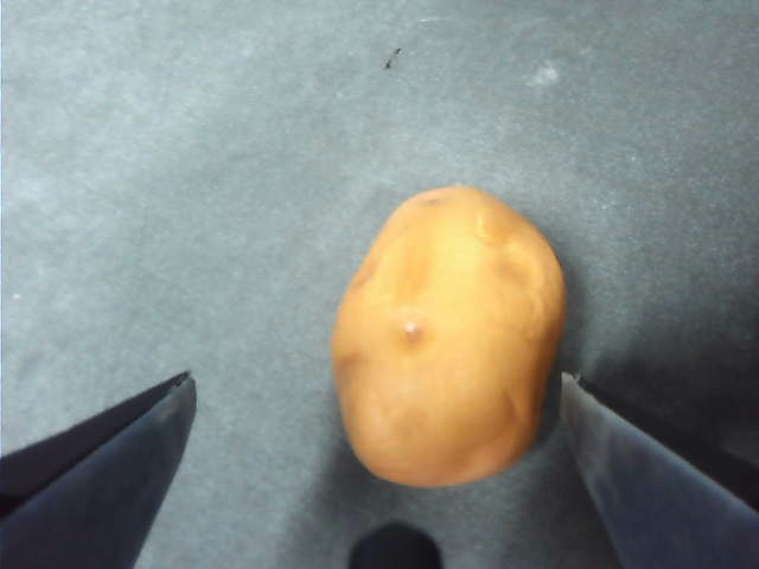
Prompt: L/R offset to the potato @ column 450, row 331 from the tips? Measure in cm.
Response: right: 1.4 centimetres

